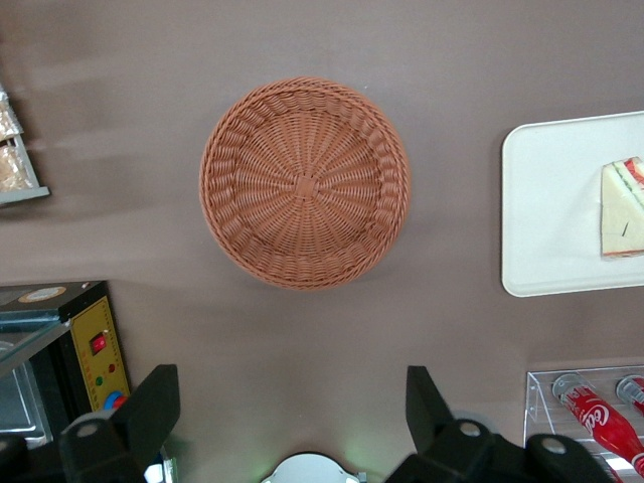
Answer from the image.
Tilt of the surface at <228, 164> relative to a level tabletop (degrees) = 54
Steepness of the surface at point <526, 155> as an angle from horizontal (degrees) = 1
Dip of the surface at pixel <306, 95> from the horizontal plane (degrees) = 63
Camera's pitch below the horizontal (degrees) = 76
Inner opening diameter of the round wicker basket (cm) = 27.4
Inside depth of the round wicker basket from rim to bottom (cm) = 4.5
